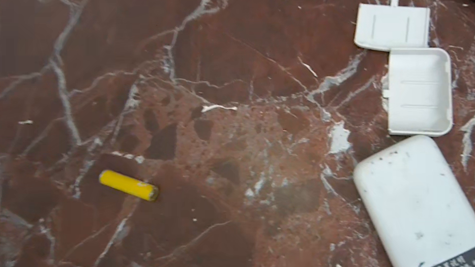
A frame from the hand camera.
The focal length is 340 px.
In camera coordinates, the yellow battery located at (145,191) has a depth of 0.243 m.
